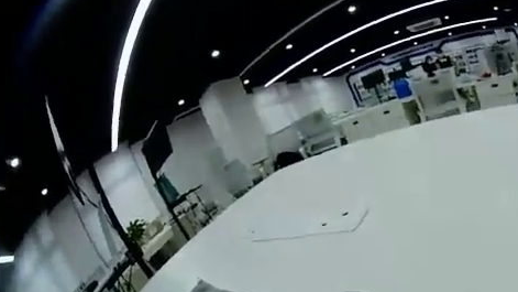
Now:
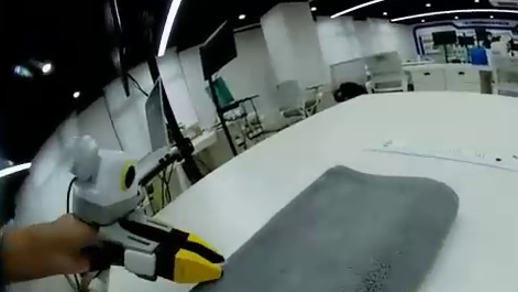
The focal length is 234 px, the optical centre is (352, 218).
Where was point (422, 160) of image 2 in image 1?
[264, 247]
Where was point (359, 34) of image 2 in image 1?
[293, 97]
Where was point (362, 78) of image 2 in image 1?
[296, 145]
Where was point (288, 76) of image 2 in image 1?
[233, 155]
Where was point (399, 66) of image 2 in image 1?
[330, 122]
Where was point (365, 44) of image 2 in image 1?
[301, 106]
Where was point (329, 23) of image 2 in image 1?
[264, 93]
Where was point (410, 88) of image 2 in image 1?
[344, 142]
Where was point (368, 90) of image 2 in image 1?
[304, 156]
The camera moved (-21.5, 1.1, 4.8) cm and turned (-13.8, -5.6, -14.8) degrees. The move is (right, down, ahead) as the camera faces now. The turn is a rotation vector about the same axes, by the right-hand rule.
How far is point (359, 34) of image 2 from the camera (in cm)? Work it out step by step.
Same point in image 1: (293, 97)
Lens distortion: too large to triangulate
Depth ≈ 479.9 cm
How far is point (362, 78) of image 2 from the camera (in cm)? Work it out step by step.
Same point in image 1: (296, 145)
Lens distortion: too large to triangulate
Depth ≈ 245.5 cm
